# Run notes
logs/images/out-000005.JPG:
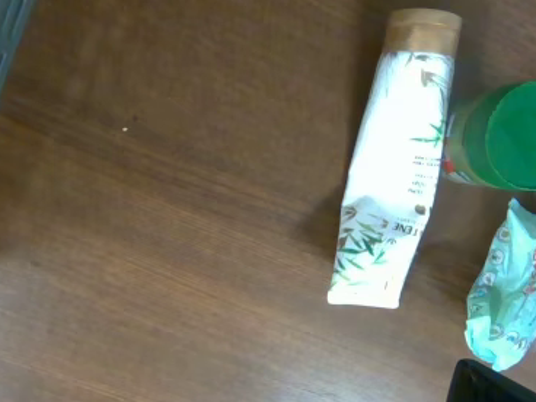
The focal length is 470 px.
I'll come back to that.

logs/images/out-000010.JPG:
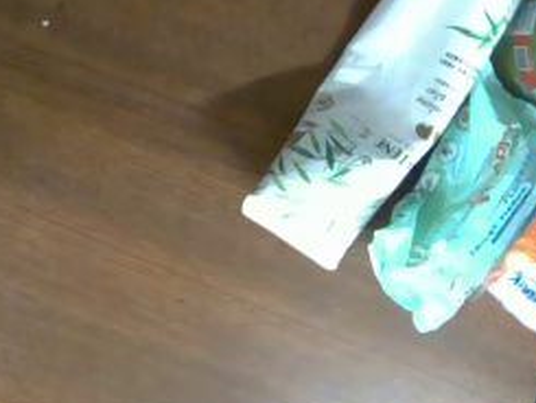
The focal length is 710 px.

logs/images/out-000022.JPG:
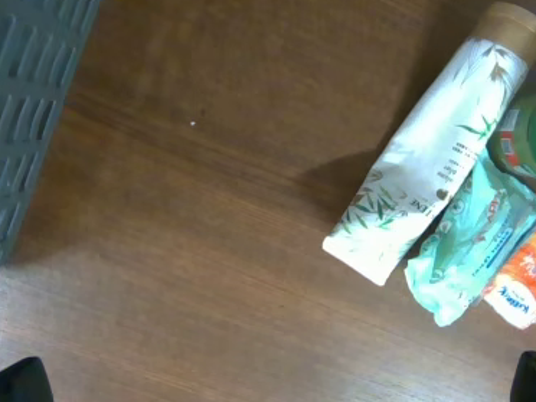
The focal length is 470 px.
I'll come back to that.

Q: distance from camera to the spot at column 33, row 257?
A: 0.370 m.
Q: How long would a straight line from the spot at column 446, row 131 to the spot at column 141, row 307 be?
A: 0.267 m.
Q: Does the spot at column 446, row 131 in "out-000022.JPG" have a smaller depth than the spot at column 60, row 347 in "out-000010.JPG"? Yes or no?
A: Yes.
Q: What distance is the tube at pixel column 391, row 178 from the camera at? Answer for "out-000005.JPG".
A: 0.339 m.
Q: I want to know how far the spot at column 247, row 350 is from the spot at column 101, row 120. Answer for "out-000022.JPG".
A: 0.214 m.
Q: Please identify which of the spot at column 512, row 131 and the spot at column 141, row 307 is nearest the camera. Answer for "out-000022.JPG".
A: The spot at column 512, row 131.
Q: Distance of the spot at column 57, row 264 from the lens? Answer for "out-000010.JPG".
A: 0.364 m.
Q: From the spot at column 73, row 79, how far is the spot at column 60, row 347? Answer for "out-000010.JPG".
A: 0.142 m.
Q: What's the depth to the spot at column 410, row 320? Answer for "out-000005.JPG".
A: 0.395 m.
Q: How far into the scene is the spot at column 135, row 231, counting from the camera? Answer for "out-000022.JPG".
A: 0.368 m.
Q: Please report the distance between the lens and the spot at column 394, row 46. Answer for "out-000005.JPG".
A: 0.339 m.
